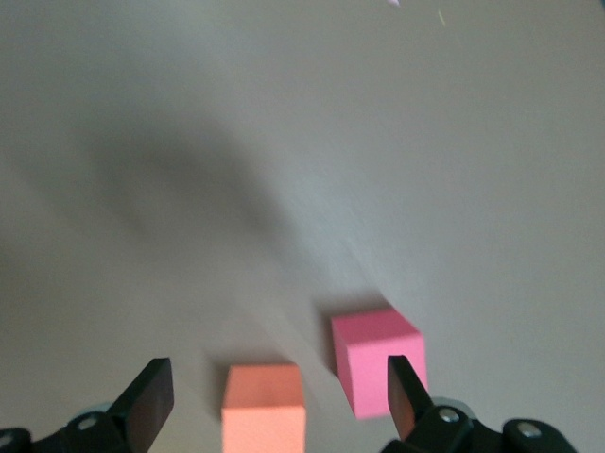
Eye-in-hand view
How far must the end effector move forward until its tips are level with the red block located at [372, 356]? In millimeters, please. Answer in JSON.
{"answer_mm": 99}
